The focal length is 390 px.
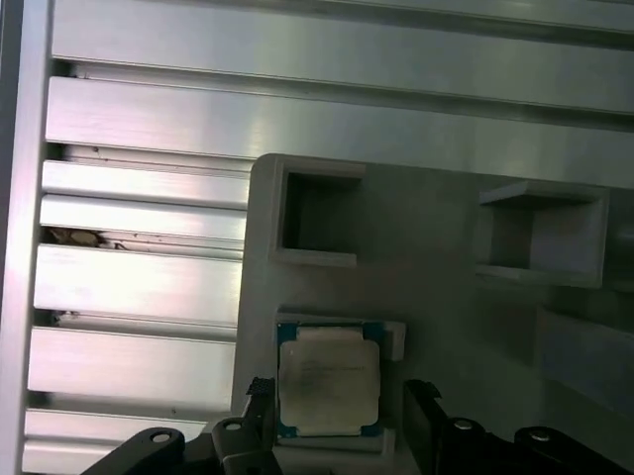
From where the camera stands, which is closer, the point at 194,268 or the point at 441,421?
the point at 441,421

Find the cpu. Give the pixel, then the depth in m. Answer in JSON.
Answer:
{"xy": [329, 380], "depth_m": 0.168}

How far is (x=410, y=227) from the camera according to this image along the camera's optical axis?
182 millimetres

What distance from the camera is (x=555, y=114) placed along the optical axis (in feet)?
0.625

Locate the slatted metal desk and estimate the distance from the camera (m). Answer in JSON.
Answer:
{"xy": [150, 119], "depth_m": 0.185}

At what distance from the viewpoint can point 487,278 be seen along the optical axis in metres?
0.184

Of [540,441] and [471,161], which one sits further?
[471,161]

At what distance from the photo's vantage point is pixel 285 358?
6.58 inches

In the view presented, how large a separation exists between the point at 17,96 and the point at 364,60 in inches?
6.51

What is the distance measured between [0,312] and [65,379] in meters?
0.045

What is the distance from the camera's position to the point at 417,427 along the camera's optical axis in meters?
0.125

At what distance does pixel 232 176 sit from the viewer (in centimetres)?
18.7

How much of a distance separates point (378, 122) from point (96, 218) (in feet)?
0.468

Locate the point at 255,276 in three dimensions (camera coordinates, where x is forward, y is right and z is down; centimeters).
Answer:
(18.2, -2.9, 1.6)

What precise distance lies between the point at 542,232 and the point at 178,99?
179 millimetres

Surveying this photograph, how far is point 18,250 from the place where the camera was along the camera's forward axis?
0.185 meters

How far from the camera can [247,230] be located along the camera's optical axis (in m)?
0.182

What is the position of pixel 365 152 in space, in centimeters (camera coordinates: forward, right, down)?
(18.7, 2.3, -4.3)

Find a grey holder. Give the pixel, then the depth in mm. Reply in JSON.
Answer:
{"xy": [446, 298], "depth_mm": 184}
